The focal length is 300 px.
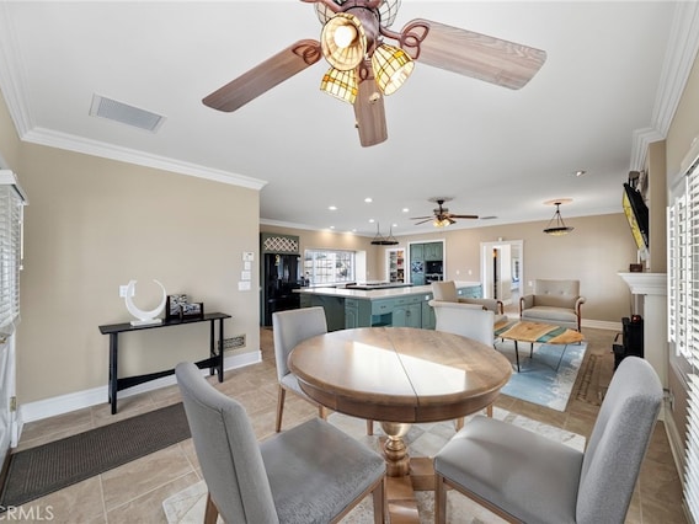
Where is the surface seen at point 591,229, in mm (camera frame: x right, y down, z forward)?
(5162, -691, 6110)

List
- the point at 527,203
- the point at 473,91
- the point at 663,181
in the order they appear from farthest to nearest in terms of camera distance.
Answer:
the point at 527,203, the point at 663,181, the point at 473,91

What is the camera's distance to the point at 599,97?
2.01 meters

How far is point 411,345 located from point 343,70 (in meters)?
1.49

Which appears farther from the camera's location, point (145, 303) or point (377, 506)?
point (145, 303)

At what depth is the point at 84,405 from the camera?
9.56ft

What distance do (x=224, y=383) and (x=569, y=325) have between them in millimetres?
5108

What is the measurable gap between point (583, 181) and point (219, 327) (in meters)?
5.11

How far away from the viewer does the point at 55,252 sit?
2.82 metres

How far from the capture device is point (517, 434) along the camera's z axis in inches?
51.9

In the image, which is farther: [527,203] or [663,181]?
[527,203]

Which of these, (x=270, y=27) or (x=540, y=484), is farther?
(x=270, y=27)

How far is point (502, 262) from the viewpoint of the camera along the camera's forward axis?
332 inches

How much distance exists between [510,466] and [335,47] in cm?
166

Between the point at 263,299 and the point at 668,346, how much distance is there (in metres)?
6.33

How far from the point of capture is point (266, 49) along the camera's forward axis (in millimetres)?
1670

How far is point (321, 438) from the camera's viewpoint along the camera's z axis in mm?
1360

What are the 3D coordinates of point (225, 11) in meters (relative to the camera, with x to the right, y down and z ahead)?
(-0.57, -1.17, 1.43)

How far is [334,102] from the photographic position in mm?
2144

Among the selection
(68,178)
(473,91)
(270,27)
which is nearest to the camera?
(270,27)

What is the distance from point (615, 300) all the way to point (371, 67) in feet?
23.6

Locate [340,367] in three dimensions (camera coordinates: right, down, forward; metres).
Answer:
(-0.04, 0.50, 1.44)

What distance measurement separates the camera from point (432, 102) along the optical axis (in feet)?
6.99
